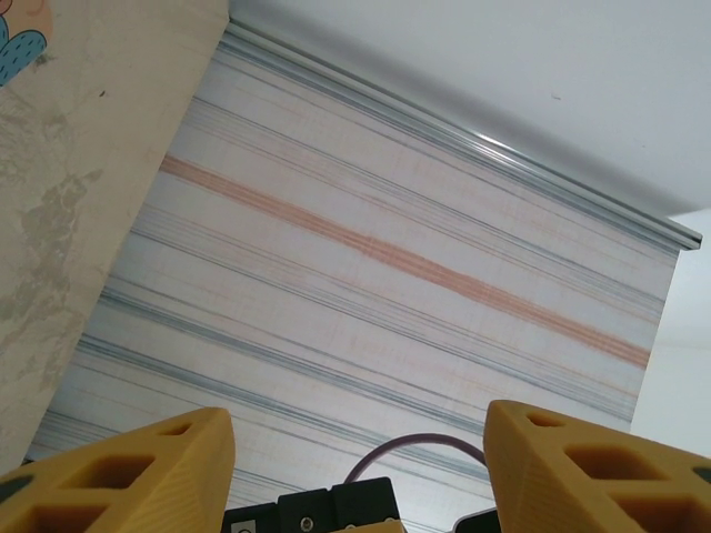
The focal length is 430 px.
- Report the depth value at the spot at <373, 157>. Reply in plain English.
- I'd estimate 75.3 cm.
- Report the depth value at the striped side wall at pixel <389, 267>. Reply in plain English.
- I'd estimate 74.5 cm.
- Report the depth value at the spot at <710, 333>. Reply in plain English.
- I'd estimate 131.4 cm.
